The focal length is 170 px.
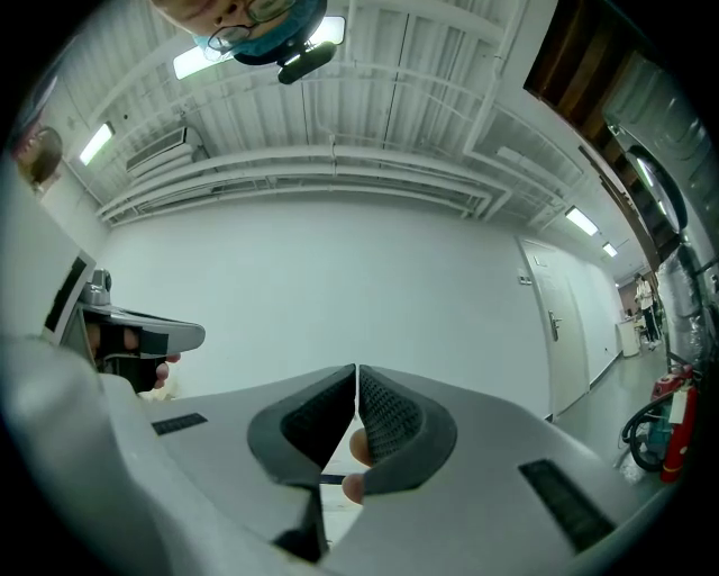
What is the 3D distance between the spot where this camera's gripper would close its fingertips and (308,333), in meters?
1.007

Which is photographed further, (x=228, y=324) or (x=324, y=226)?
(x=324, y=226)

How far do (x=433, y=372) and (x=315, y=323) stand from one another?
0.836 m

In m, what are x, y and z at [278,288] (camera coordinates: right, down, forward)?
(-0.572, 0.034, 1.137)

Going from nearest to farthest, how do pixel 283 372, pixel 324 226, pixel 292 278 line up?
pixel 283 372 < pixel 292 278 < pixel 324 226

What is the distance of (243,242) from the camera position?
4.207ft

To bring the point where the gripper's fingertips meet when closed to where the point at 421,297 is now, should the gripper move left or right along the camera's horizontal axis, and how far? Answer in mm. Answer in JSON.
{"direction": "right", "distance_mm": 471}

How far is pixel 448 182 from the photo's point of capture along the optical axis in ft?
4.264

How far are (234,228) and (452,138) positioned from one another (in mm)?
2202

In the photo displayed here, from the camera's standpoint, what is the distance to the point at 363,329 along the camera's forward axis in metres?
1.068

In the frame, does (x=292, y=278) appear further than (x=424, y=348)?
Yes

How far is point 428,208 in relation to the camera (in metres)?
1.620

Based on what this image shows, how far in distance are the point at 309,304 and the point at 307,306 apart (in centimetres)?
2.1

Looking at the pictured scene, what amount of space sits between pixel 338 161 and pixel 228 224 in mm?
1194

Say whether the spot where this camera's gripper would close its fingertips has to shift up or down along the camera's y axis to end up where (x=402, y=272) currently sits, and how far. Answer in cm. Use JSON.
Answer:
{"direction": "up", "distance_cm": 13.7}

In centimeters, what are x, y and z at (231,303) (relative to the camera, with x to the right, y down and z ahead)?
(-91.8, 14.1, 105.9)

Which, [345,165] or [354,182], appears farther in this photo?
[354,182]

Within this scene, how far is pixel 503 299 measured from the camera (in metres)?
1.241

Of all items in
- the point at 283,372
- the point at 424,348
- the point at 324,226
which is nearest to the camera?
the point at 283,372

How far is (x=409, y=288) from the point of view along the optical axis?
1.216 m

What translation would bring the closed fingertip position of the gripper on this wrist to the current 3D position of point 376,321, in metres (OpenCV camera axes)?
(0.128, 0.194, 0.991)

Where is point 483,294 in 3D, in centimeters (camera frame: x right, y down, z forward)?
(106.3, 8.9, 124.8)

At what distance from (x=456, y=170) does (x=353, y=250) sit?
44.61 inches

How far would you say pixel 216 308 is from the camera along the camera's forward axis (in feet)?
3.373

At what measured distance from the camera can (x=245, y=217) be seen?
1402 mm

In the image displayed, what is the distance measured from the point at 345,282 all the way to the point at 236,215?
1.330 m

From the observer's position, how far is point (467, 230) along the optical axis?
1.551 meters
